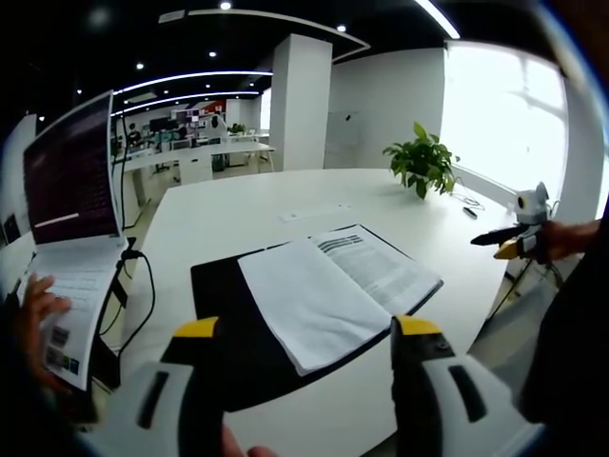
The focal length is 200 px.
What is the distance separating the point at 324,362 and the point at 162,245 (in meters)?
0.495

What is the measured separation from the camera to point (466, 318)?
0.285 meters

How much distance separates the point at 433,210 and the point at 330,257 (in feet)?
2.139

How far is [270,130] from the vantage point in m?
2.985

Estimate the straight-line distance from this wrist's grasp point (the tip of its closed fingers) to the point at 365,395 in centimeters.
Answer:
19.5

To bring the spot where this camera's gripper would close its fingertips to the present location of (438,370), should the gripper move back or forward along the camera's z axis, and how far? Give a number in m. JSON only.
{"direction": "back", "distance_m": 0.068}

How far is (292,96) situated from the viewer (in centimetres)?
241.8

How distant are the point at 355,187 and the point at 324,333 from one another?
83.2 centimetres

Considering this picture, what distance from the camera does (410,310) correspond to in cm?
31.8

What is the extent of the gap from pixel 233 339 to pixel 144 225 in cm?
267.4

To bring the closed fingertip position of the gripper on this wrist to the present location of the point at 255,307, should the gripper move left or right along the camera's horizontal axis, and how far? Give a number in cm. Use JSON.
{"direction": "left", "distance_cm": 9.3}

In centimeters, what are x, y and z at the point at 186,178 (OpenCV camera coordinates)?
(-140.5, -58.0, 197.6)

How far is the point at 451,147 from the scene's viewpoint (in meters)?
1.880

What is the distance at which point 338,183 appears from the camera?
102.4 centimetres

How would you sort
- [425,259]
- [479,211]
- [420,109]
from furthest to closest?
1. [420,109]
2. [479,211]
3. [425,259]

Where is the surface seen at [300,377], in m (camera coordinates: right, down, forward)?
(-0.009, 0.201, 0.217)

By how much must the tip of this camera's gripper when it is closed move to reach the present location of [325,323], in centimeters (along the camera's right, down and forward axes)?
(2.7, 9.4, 18.1)

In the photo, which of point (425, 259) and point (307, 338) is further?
point (425, 259)

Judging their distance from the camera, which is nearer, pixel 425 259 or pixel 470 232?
pixel 425 259

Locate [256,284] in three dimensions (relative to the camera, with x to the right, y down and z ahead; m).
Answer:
(-0.098, 0.108, 0.370)

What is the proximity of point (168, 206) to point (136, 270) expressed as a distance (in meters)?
0.410

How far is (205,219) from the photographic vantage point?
1.942ft

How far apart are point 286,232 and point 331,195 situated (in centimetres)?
35.9

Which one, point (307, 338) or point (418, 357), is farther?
point (307, 338)

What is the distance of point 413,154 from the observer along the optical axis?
0.853 m

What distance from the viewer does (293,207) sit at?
0.710 m

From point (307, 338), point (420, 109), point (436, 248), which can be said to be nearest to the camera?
point (307, 338)
